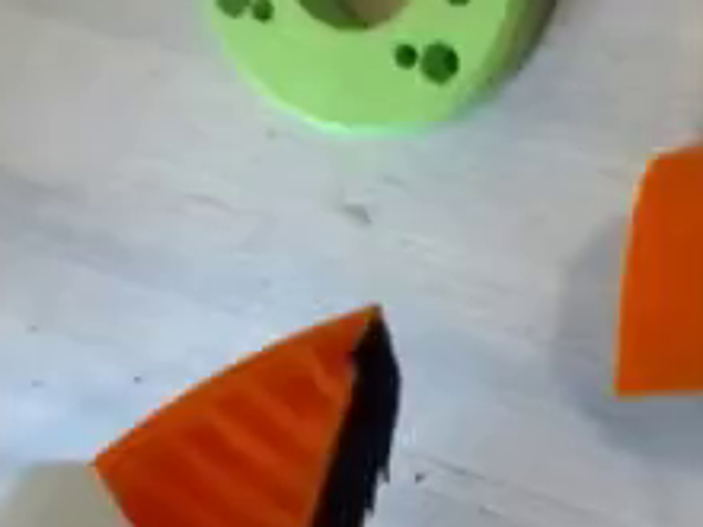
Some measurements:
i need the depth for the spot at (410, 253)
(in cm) About 32.5 cm from the camera.
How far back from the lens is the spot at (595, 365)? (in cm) It's roughly 30.3 cm from the lens.
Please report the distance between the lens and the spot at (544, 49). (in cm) 30.1 cm, roughly.
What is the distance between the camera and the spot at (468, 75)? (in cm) I'd say 28.8 cm.
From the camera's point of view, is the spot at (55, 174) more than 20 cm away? Yes
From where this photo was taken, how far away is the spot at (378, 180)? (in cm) Looks like 32.7 cm.
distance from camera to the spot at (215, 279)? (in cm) I'd estimate 35.4 cm.
